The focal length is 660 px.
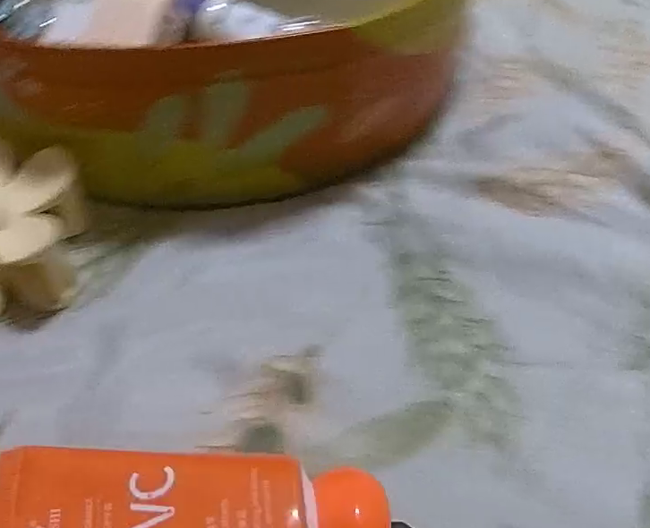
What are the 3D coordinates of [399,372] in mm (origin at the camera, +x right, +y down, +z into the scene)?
(26, 36, 221)

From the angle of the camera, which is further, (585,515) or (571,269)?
(571,269)

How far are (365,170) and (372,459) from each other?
12.2cm

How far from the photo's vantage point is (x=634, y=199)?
0.27m

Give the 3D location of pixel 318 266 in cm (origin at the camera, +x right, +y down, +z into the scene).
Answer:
(-0.2, 0.1, 24.5)

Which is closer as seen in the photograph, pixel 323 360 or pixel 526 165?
pixel 323 360

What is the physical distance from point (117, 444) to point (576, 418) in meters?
0.16

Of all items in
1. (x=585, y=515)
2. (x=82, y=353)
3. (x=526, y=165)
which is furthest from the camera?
(x=526, y=165)

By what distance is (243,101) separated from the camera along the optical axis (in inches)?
8.67

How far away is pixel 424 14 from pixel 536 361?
0.417 ft

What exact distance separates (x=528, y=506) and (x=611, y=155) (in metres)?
0.16

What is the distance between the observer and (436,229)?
0.26m

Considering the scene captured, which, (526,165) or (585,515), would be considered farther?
(526,165)

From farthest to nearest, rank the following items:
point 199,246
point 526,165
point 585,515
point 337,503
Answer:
1. point 526,165
2. point 199,246
3. point 585,515
4. point 337,503

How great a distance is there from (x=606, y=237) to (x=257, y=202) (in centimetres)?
14.3

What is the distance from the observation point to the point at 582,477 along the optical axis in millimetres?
203

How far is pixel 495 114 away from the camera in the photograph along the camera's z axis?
295mm

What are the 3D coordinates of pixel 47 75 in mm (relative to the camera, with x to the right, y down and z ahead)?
(-91, -67, 208)

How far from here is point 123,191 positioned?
0.823ft

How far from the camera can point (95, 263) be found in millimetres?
242

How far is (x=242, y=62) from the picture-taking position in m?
0.21

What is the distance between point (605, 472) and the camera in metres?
0.20

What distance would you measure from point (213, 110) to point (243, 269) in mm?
59
